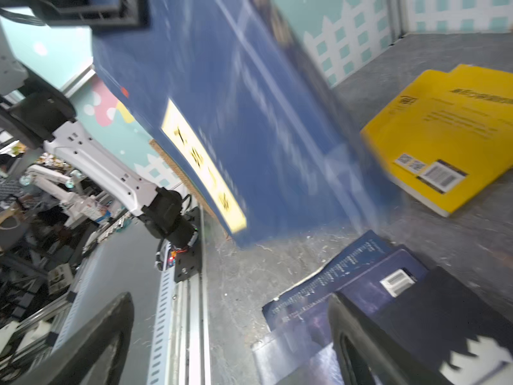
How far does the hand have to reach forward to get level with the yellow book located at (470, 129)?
231 millimeters.
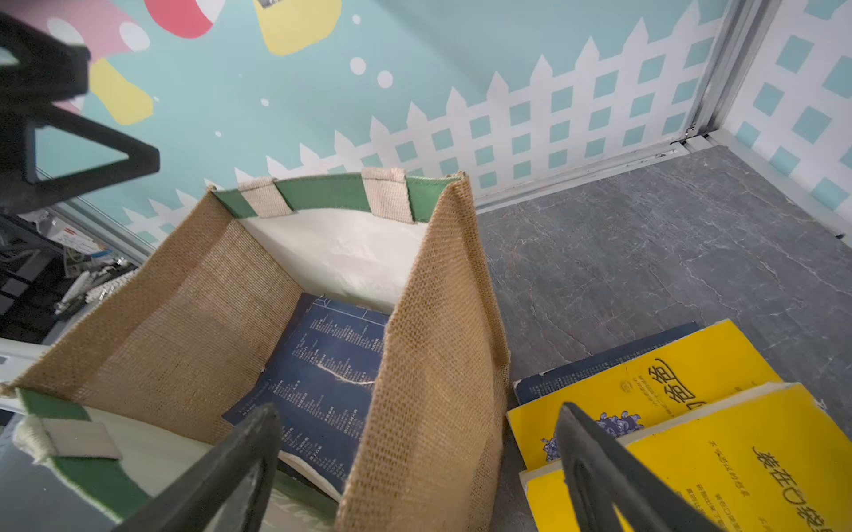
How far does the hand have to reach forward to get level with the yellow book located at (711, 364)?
121 millimeters.
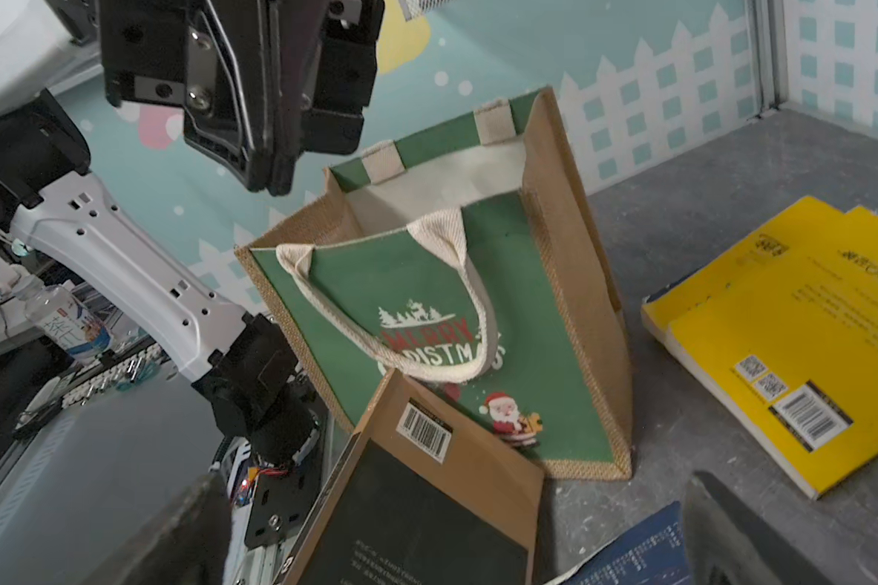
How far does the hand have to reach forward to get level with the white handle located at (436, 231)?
218 millimeters.
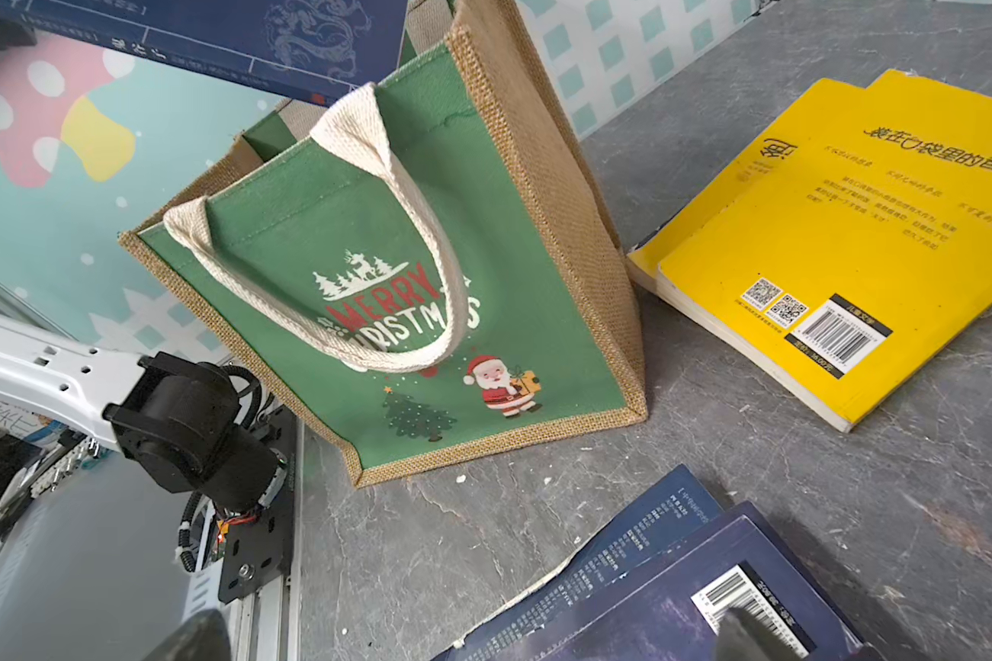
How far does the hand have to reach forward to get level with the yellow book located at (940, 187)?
249 millimeters.
